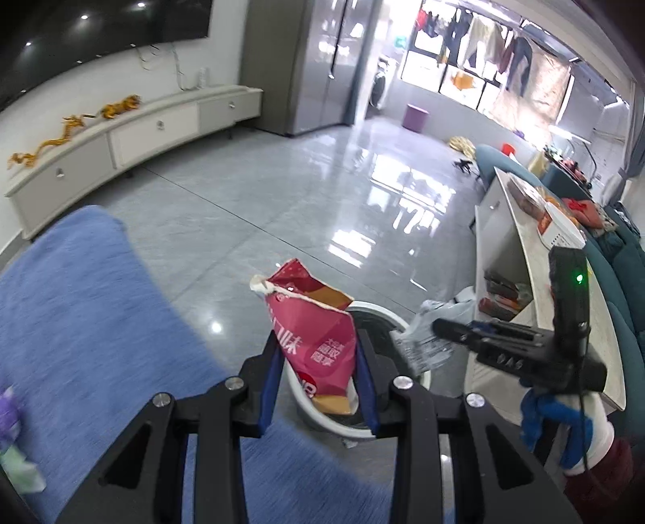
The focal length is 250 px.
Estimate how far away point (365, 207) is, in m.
1.200
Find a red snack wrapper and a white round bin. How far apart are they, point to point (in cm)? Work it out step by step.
Red snack wrapper: pixel (317, 333), depth ≈ 10.6 cm
White round bin: pixel (317, 419), depth ≈ 31.2 cm
Gap in the image plane ≈ 18.6 cm
Depth gap = 31.2 - 10.6 = 20.6 cm
Straight-line distance = √(gap in the image plane² + depth gap²) = √(18.6² + 20.6²) = 27.8 cm
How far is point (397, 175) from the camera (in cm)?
158.6
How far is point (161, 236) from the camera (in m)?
0.842
